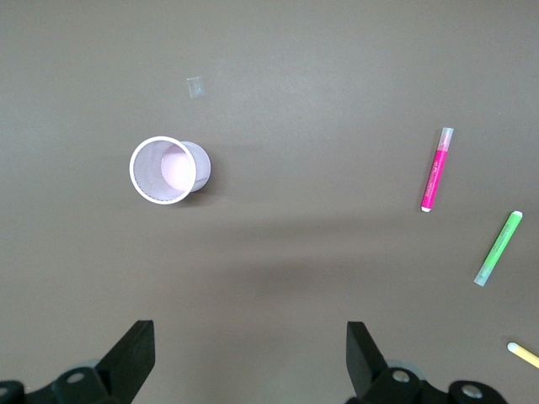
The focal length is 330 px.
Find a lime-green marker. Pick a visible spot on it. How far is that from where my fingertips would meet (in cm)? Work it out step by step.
Where the fingertips would meet: at (251, 329), depth ≈ 16.4 cm
Lime-green marker: at (514, 219), depth ≈ 50.6 cm
Ahead = object depth - fingertip depth = 50.6 - 16.4 = 34.2 cm
Right of the fingertips ≈ 38.9 cm
Down from the fingertips ≈ -4.1 cm
Distance = √(ahead² + right² + down²) = √(34.2² + 38.9² + (-4.1)²) = 52.0 cm
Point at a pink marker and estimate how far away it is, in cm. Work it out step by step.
Location: (436, 170)
Edge pixels: (425, 212), (448, 128)
Apparent span = √((448 - 425)² + (212 - 128)²) = 87 px
Physical span ≈ 13.2 cm
Distance from the camera = focal length · physical span / apparent span = 330 · 13.2 / 87 = 50.1 cm
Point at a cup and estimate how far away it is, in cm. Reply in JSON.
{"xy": [169, 168], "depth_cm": 49.7}
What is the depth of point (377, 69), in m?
0.488
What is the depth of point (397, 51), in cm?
48.3
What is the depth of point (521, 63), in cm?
47.7
